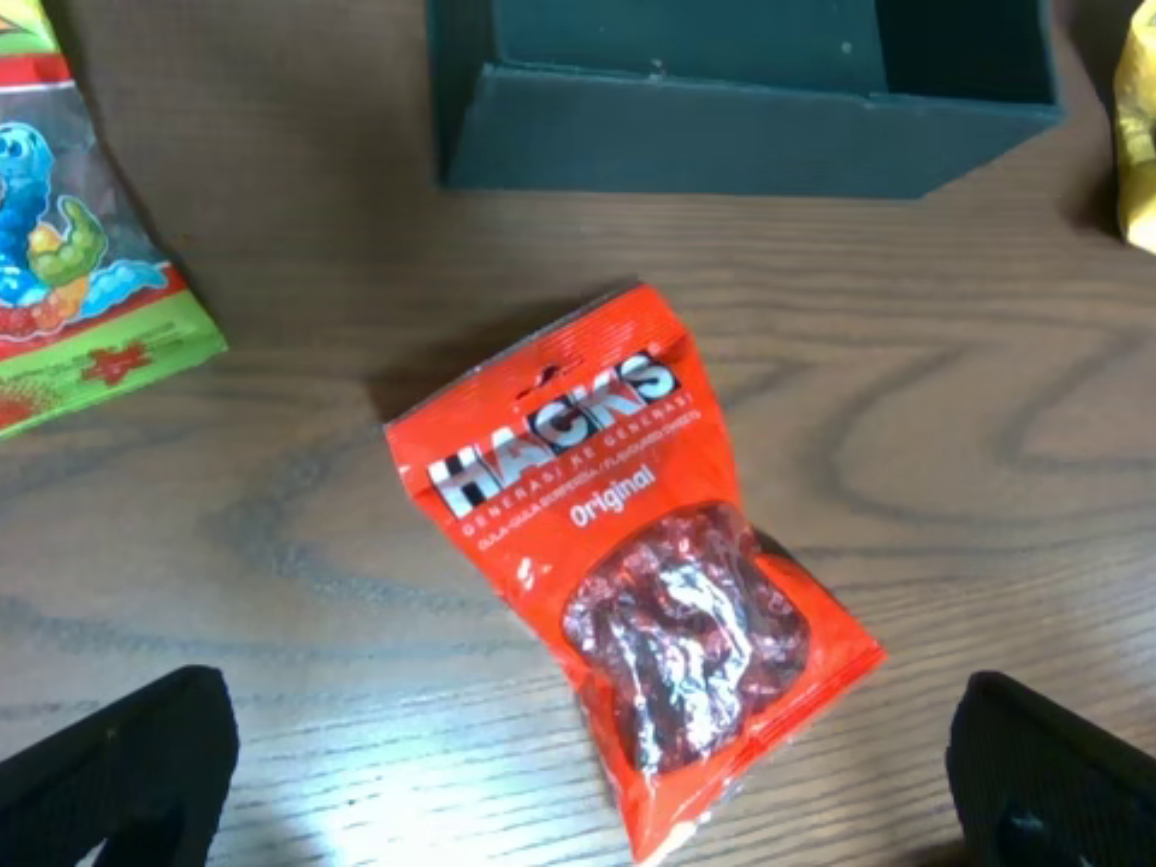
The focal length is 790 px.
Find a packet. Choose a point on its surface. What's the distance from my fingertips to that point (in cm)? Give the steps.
Where the fingertips would meet: at (578, 711), depth ≈ 9.5 cm
Packet: at (567, 466), depth ≈ 24.8 cm
Ahead = object depth - fingertip depth = 24.8 - 9.5 = 15.3 cm
Right of the fingertips ≈ -0.5 cm
Down from the fingertips ≈ -2.4 cm
Straight-line distance = √(ahead² + right² + down²) = √(15.3² + (-0.5)² + (-2.4)²) = 15.5 cm
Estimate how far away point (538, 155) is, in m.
0.25
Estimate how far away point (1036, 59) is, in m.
0.27
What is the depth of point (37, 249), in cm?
20.8
